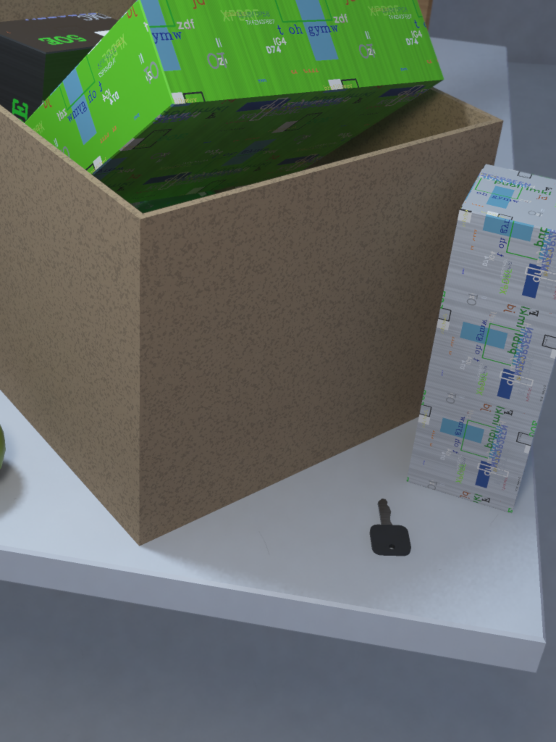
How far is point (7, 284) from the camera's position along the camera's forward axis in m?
0.68

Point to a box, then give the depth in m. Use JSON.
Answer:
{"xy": [234, 90], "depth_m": 0.560}

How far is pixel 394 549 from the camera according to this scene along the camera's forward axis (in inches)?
25.65

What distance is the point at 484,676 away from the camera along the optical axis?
5.387 feet

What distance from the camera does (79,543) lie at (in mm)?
639

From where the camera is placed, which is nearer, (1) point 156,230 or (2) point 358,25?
(1) point 156,230

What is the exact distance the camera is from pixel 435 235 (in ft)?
2.19

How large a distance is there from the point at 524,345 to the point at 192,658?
1136mm

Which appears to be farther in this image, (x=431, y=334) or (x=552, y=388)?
(x=552, y=388)

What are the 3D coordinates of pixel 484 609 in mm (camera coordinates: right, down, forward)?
(120, 139, 622)

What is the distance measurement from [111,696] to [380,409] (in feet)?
3.26

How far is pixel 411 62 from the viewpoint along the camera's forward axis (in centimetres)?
64.4

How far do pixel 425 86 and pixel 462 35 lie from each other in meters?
3.46

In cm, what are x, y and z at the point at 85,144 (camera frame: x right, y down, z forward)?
(-11.0, -12.9, 61.0)

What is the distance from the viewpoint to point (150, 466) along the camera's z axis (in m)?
0.61

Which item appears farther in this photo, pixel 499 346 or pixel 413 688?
pixel 413 688

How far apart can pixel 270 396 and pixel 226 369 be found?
1.92 inches

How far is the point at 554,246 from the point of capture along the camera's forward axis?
58.2 centimetres
